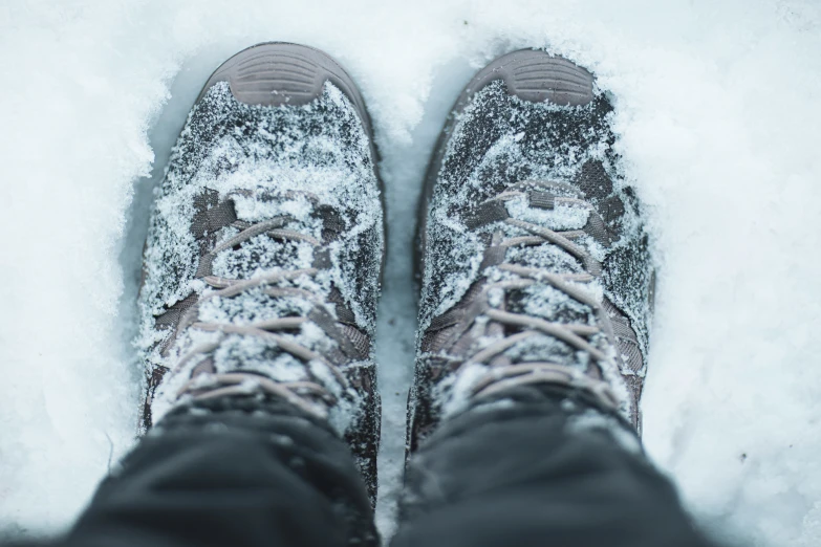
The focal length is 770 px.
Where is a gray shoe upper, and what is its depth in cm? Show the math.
Position in the image: (267, 248)
Edge pixels: (264, 396), (274, 44)
Size in the image = sqrt((274 - 264)^2 + (396 - 44)^2) = 352 px
Real size: about 16.5 cm
Distance from the camera = focal length * real size / size in the image = 770 * 16.5 / 352 = 36.1 cm
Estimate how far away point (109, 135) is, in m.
0.381
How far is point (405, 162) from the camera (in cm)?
40.7
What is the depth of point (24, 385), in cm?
38.8
